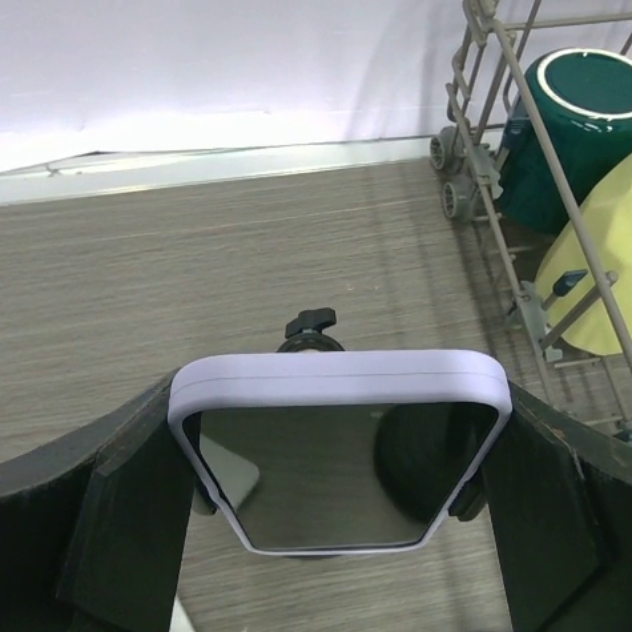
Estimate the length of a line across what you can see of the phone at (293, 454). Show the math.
True size ≈ 7.0 cm
Edge pixels: (187, 457), (487, 449)
Size in pixels = √((487 - 187)² + (457 - 449)²) = 300 px
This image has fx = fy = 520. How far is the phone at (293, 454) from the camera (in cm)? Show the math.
Depth = focal length × true size / size in pixels = 520 × 7.0 / 300 = 12.1 cm
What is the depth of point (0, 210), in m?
0.40
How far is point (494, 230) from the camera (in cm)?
31.8
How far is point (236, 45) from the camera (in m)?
0.37
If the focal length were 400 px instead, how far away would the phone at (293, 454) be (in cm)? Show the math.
Depth = focal length × true size / size in pixels = 400 × 7.0 / 300 = 9.3 cm
